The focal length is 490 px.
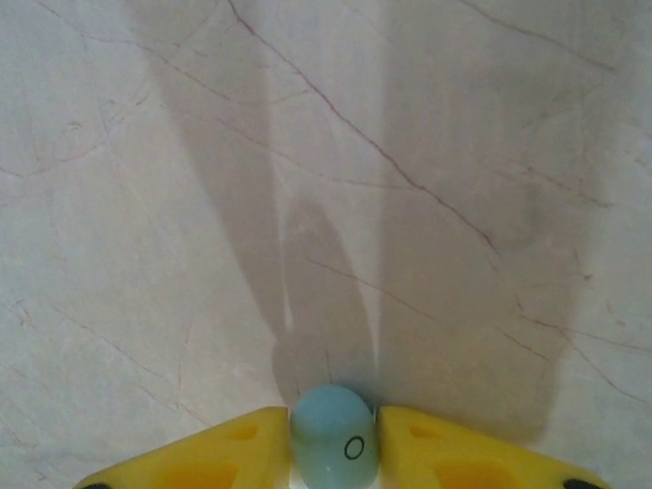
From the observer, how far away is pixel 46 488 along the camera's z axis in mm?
163

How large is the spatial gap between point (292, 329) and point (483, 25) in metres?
0.061

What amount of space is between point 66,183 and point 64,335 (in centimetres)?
4.4

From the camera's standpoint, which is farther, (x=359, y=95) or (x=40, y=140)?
(x=40, y=140)

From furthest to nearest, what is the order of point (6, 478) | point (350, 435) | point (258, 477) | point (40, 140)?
point (6, 478)
point (40, 140)
point (350, 435)
point (258, 477)

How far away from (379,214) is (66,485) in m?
0.148

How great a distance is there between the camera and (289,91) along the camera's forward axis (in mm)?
78

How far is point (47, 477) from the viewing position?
16.0 cm

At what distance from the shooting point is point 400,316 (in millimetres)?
82

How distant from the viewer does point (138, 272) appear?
0.107 meters

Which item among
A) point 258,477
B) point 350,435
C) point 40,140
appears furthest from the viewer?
point 40,140

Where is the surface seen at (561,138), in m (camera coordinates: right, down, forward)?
(0.031, -0.014, 0.064)

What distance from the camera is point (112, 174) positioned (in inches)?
3.97

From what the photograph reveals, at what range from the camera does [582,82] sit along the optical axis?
60 millimetres

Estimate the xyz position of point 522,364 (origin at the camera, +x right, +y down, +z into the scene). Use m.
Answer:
(0.031, 0.019, 0.076)

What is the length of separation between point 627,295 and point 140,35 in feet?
0.294

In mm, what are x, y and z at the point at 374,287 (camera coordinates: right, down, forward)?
(8, 7, 83)

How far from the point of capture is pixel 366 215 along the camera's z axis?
0.079m

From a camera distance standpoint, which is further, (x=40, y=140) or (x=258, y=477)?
(x=40, y=140)

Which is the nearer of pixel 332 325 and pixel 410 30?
pixel 410 30

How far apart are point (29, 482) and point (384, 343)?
155 mm

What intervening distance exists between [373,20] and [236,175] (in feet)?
0.116

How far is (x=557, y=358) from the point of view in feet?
0.240
